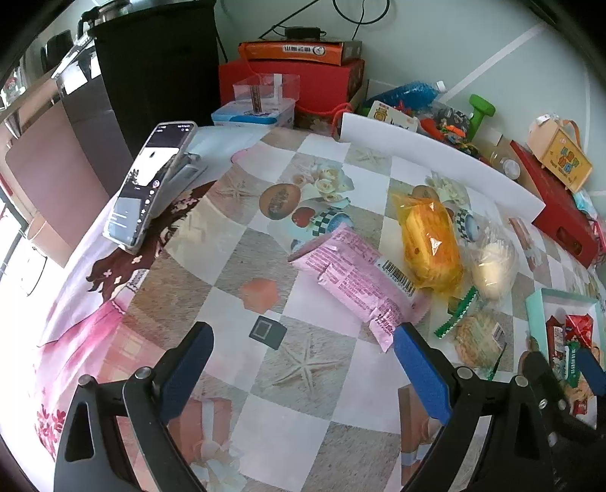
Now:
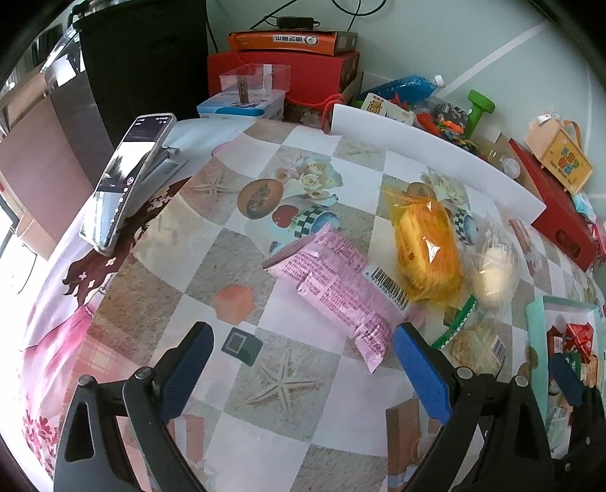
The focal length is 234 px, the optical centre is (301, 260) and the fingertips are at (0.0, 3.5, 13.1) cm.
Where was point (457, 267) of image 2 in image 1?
[457, 259]
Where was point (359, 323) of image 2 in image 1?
[373, 307]
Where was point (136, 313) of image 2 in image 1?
[168, 304]
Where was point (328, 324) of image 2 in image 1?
[345, 310]
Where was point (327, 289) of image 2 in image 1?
[344, 278]
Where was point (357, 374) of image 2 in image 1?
[372, 356]
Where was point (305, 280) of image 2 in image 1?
[326, 271]
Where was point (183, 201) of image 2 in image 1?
[210, 203]
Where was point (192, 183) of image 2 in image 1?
[217, 187]
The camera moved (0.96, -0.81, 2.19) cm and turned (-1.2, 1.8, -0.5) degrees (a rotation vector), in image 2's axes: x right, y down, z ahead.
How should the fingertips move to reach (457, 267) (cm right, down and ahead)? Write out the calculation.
Match in image 1: (457, 259)
Lens distortion: large, but it has little effect on this depth
Corrected for the turn = (457, 259) rotated by (1.2, -1.8, 0.5) degrees = (447, 255)
Shift in y = 255 − 267 = -12 px
Pixels from centre = 255 − 260 = -5 px
Depth = (focal length × move down − pixels from centre × move ahead) ÷ shift = (234 × (-0.81) − (-5) × 2.19) ÷ (-12) = (-189.54 − (-10.95)) ÷ (-12) = -178.59 ÷ (-12) = 14.9 cm
Right of the camera ≈ 11.8 cm
Down from the camera ≈ 0.5 cm
Offset = (right, down, depth) − fingertips = (11.8, 0.5, 14.9) − (0.0, 3.5, 13.1) = (11.8, -3.0, 1.8) cm
Is that point where the fingertips would close? no
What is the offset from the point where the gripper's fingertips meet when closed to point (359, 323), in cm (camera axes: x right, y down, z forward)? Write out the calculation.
Match in image 1: (373, 307)
Lens distortion: small
Corrected for the turn = (373, 307) rotated by (1.2, -1.8, 0.5) degrees = (364, 302)
Shift in y = 302 − 323 = -21 px
Pixels from centre = 302 − 260 = 42 px
Depth = (focal length × move down − pixels from centre × move ahead) ÷ shift = (234 × (-0.81) − 42 × 2.19) ÷ (-21) = (-189.54 − 91.98) ÷ (-21) = -281.52 ÷ (-21) = 13.4 cm
Right of the camera ≈ 3.5 cm
Down from the camera ≈ 3.8 cm
Offset = (right, down, depth) − fingertips = (3.5, 3.8, 13.4) − (0.0, 3.5, 13.1) = (3.5, 0.3, 0.3) cm
Is that point where the fingertips would close? maybe
